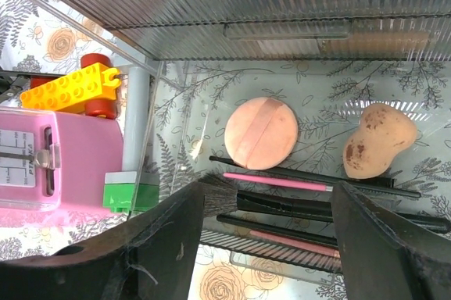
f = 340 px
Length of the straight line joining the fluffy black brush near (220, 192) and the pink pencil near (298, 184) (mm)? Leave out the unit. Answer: 61
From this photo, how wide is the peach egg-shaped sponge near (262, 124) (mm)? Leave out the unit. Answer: 60
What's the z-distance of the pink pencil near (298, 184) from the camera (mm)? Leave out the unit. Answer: 258
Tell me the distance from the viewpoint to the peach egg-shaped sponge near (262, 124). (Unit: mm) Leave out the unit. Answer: 264
